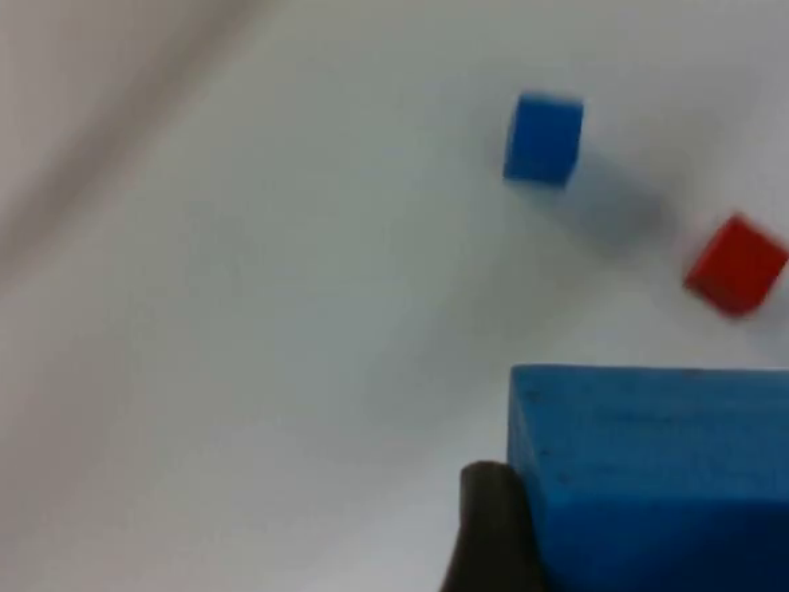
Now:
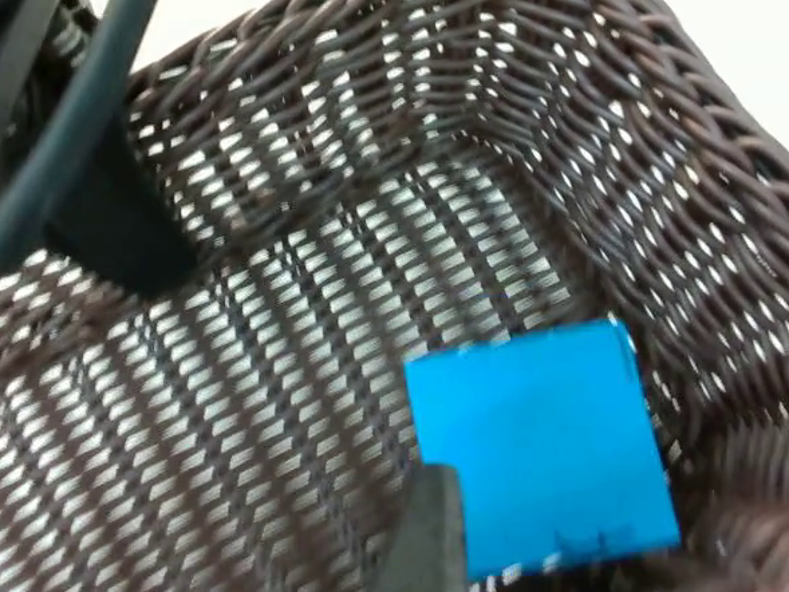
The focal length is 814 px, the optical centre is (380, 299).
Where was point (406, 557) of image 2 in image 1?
on the gripper
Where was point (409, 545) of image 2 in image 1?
on the gripper
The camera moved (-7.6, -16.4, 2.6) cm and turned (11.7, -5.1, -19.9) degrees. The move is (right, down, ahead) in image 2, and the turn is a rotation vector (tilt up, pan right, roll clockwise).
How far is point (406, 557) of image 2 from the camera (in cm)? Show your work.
In image 1: it moves with the camera, so can't triangulate
Depth by eye ≈ 8.8 cm
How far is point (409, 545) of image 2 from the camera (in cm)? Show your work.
In image 1: it moves with the camera, so can't triangulate
Depth by eye ≈ 9.1 cm
